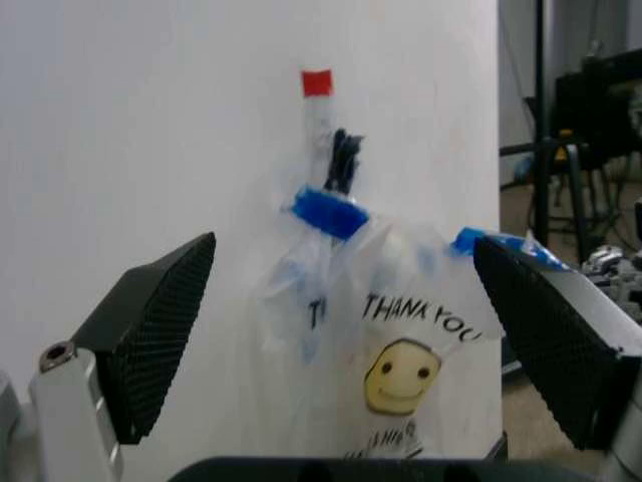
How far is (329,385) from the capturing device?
0.41 m

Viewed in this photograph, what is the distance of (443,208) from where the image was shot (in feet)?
2.00

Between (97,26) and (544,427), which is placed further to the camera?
(544,427)

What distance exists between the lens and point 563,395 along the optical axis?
83 millimetres

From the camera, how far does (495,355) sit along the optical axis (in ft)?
2.56

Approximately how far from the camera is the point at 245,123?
1.208 ft

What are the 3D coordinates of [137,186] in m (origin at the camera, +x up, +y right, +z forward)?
(0.040, -0.172, 0.309)

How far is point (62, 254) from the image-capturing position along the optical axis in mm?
279

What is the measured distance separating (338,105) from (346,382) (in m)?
0.28

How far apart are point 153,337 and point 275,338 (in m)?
0.30

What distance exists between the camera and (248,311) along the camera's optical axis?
38.6cm

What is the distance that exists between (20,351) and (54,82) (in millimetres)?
169

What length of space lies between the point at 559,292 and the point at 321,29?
1.325 feet

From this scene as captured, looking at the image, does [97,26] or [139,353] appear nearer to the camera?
[139,353]

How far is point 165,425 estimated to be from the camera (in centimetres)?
34.0

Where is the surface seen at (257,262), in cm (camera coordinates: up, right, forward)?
(-1.8, -7.2, 38.8)

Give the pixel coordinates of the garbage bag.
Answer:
(391, 332)

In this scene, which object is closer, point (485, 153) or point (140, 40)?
point (140, 40)
